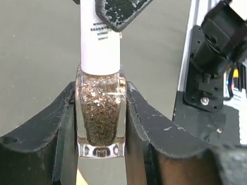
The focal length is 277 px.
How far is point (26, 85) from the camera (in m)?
0.433
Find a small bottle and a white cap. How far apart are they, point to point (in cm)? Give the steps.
Small bottle: at (99, 119), depth ~ 10.9 cm
White cap: at (101, 44), depth ~ 10.3 cm
Difference in the image plane ~ 3.0 cm
Depth difference = 10.9 - 10.3 = 0.6 cm
Total distance = sqrt(difference in the image plane**2 + depth difference**2) = sqrt(3.0**2 + 0.6**2) = 3.1 cm
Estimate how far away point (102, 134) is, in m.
0.112
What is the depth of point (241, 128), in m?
0.459
